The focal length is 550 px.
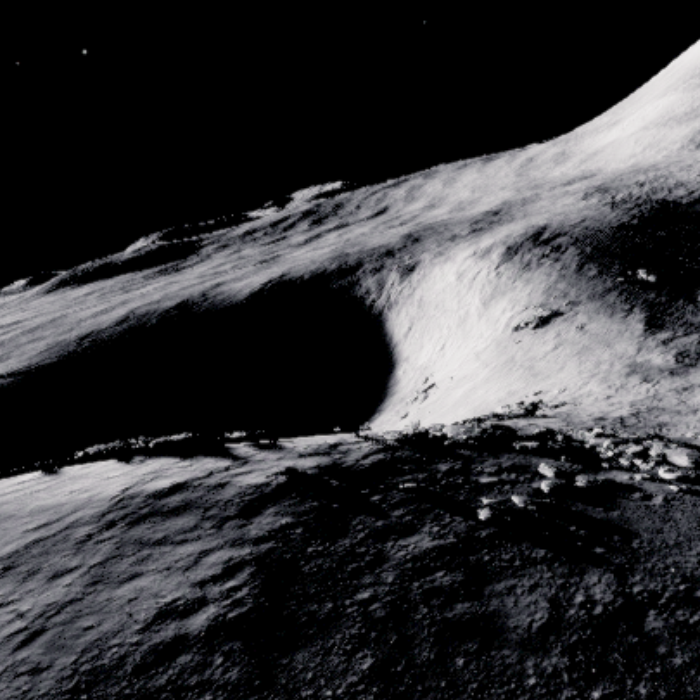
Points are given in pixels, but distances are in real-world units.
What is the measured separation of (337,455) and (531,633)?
9665mm

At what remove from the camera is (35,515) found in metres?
15.4

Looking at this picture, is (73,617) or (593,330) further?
(593,330)

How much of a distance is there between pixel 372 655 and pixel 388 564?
2.82m

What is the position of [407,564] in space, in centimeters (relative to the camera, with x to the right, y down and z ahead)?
(121, 480, 1254)

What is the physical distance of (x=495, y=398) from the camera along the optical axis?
49509mm

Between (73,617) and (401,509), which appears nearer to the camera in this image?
(73,617)

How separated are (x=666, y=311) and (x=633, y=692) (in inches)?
2040

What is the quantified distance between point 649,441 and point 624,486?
4.93m

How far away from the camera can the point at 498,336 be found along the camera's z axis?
209ft

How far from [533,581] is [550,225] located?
3022 inches

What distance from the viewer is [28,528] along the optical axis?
14.8 m

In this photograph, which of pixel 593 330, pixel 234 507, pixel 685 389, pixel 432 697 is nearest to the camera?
pixel 432 697

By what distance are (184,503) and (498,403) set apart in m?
36.0

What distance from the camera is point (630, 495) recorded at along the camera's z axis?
53.7 feet

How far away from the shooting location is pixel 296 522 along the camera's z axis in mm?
14163

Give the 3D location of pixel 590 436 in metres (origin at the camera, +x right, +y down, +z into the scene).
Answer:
(8.94, 3.29, 21.93)

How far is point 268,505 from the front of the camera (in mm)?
14996

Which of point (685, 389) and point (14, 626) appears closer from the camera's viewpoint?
point (14, 626)

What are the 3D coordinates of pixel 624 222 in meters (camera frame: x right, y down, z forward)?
(34.22, -16.09, 73.72)

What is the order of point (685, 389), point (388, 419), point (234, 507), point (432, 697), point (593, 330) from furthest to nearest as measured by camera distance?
1. point (388, 419)
2. point (593, 330)
3. point (685, 389)
4. point (234, 507)
5. point (432, 697)

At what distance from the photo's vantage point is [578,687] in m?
9.25

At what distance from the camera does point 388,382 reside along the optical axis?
7510 centimetres
